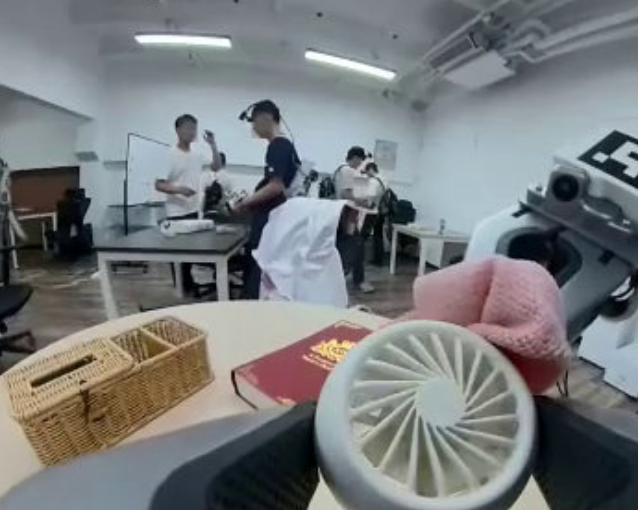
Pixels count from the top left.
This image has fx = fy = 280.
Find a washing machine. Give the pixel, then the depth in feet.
I don't see the washing machine anywhere in the frame.
